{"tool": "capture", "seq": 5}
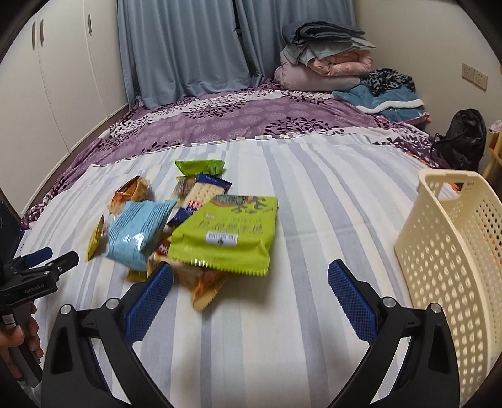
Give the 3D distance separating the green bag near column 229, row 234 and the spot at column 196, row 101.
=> The vector from the green bag near column 229, row 234 to the spot at column 196, row 101 has a length of 121.9 cm.
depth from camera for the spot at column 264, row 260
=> The z-distance from the camera to the spot at column 264, row 260 is 14.3 cm.
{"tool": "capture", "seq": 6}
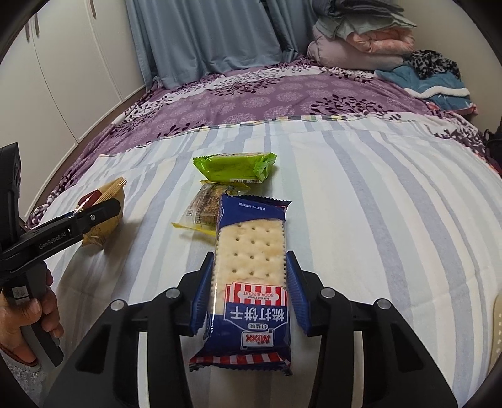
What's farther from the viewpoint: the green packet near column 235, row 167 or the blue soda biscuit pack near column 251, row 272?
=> Of the green packet near column 235, row 167 and the blue soda biscuit pack near column 251, row 272, the one with the larger depth is the green packet.
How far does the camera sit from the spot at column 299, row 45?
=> The spot at column 299, row 45 appears at a camera distance of 92.2 cm.
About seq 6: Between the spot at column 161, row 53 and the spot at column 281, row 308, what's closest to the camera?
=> The spot at column 161, row 53 and the spot at column 281, row 308 differ in depth, and the closer of them is the spot at column 281, row 308.
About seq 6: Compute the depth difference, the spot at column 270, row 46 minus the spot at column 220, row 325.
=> From the viewpoint, the spot at column 270, row 46 is farther than the spot at column 220, row 325 by approximately 82.3 cm.
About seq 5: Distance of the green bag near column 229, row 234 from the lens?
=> From the lens, the green bag near column 229, row 234 is about 16.0 cm away.
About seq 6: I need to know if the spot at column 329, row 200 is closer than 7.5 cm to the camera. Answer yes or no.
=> No
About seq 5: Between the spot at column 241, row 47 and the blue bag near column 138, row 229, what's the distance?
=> The blue bag near column 138, row 229 lies at a distance from the spot at column 241, row 47 of about 141.1 cm.
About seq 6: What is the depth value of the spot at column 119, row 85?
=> The spot at column 119, row 85 appears at a camera distance of 79.5 cm.
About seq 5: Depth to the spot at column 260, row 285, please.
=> Along the camera's viewing axis, the spot at column 260, row 285 is 19.1 cm out.
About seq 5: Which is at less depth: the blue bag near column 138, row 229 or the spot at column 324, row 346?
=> For the blue bag near column 138, row 229 versus the spot at column 324, row 346, closer to the camera is the spot at column 324, row 346.
